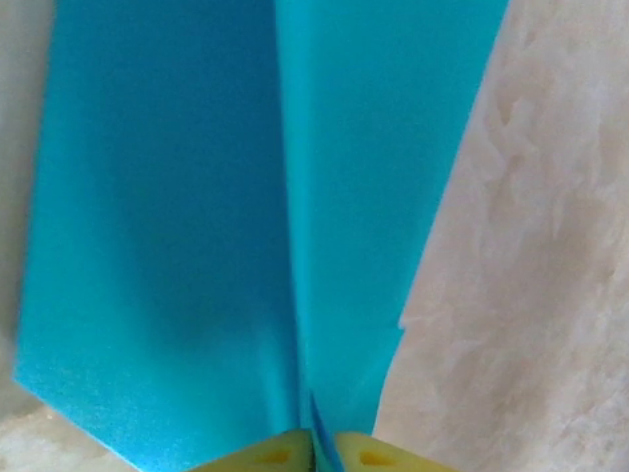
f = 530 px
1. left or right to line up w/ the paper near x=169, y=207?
Left.
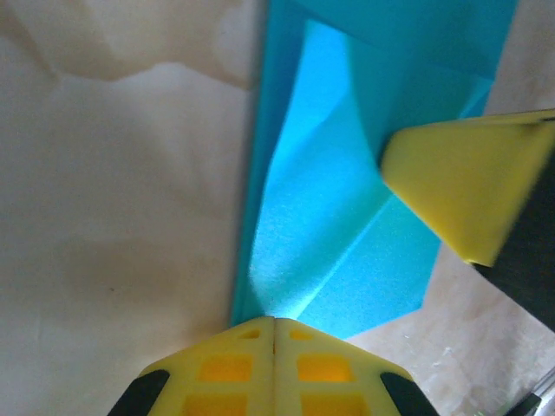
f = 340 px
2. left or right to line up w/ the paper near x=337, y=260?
Right.
